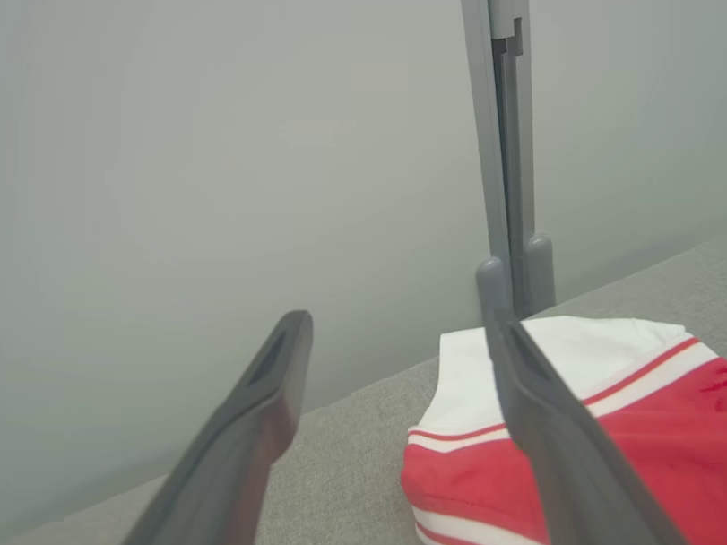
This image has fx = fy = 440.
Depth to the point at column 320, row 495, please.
~22.6 cm

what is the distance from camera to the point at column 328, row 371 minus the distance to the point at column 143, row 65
~20.5 cm

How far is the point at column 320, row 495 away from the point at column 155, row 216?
~28.5 cm

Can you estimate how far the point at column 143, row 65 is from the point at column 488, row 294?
~43.8 cm

